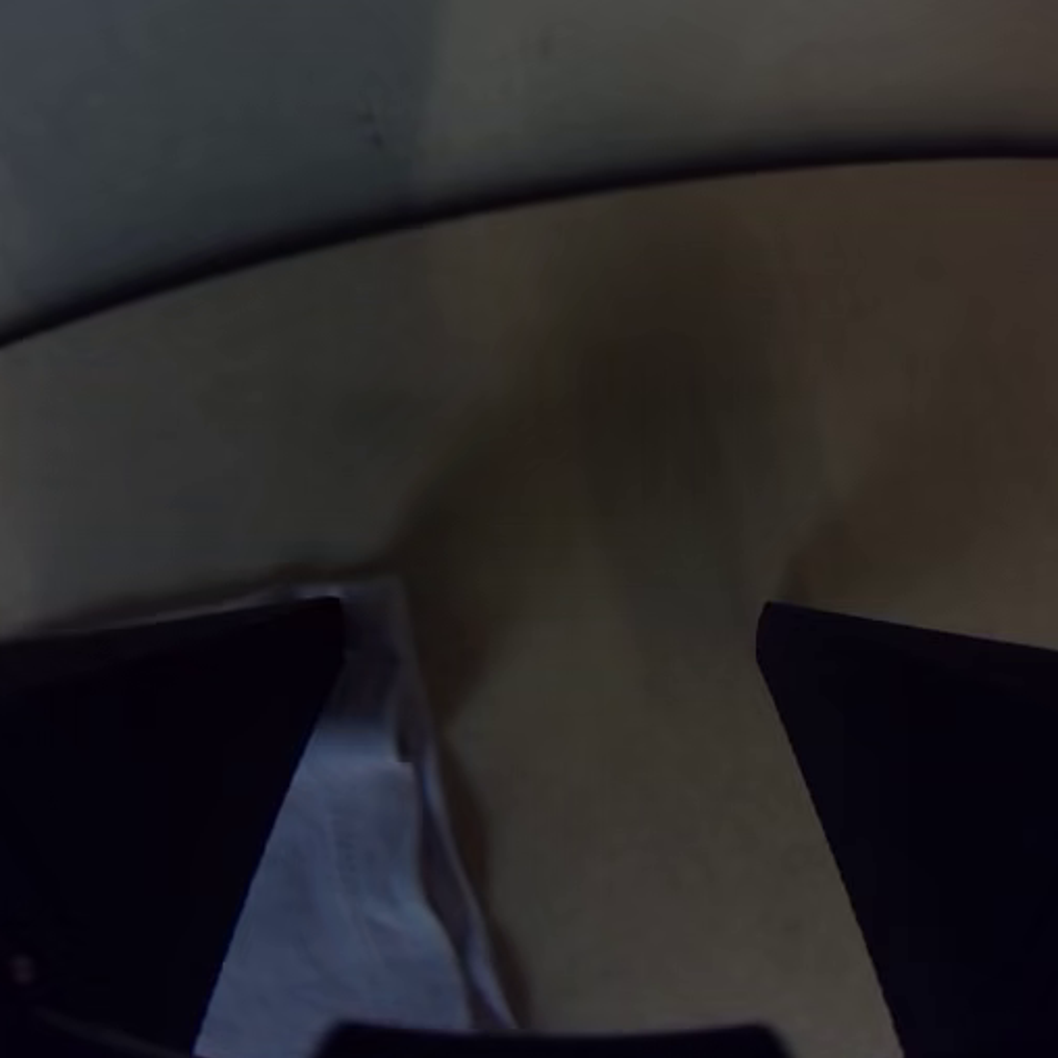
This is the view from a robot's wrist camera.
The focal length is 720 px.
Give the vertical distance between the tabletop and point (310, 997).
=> 0.0 cm
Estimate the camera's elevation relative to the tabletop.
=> 12.1 cm
